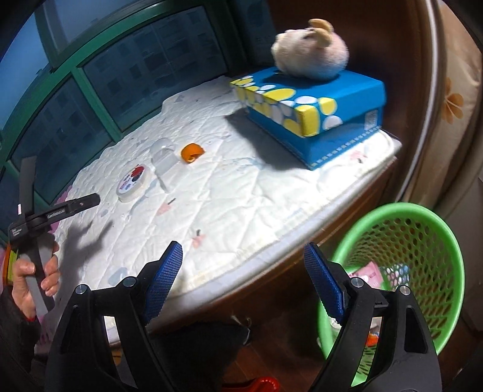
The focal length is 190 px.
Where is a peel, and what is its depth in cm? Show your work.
Location: (192, 153)
Edges: (182, 159), (200, 145)
Span in pixels = sqrt((200 - 182)**2 + (159 - 145)**2) = 23 px
Real span ~ 4.1 cm
Distance = focal length * real span / span in pixels = 190 * 4.1 / 23 = 33.9 cm
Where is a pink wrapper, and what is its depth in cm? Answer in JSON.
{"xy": [370, 276], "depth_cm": 30.1}
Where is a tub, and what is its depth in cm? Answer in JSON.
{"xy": [133, 182], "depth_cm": 32.0}
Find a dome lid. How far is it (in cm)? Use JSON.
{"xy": [163, 149], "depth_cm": 34.9}
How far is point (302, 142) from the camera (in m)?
0.197
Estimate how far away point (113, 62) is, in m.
0.456
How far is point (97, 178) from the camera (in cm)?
46.9
